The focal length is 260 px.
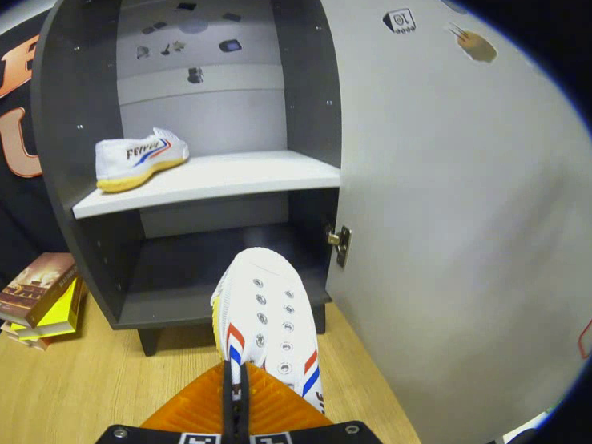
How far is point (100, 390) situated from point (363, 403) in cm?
41.3

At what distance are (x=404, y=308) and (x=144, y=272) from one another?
0.397m

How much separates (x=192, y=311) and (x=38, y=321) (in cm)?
32.9

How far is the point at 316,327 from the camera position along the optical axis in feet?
1.383

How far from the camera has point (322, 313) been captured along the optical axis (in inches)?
16.54

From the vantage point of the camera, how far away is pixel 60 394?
19.6 centimetres

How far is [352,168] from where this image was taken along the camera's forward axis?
11.60 inches

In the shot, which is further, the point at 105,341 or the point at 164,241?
the point at 164,241

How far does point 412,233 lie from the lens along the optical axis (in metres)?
0.217

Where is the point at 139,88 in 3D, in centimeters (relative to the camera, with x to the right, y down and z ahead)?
(-27.3, -31.4, 38.1)

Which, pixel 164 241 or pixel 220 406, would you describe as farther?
pixel 164 241

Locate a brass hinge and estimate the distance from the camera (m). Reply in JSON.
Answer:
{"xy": [339, 244], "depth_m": 0.340}

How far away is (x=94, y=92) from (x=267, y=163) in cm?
30.2

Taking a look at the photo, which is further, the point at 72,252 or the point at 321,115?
the point at 321,115

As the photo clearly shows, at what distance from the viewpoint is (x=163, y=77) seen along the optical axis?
1.276ft

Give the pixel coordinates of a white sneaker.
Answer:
(269, 318)

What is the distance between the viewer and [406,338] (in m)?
0.221

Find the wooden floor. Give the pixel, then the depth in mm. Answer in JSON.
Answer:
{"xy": [78, 390], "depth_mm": 220}

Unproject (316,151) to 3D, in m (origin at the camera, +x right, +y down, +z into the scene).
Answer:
(0.036, -0.128, 0.406)

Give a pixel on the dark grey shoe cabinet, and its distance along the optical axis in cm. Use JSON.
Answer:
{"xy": [66, 158], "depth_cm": 19.8}

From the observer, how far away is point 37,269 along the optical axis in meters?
0.354
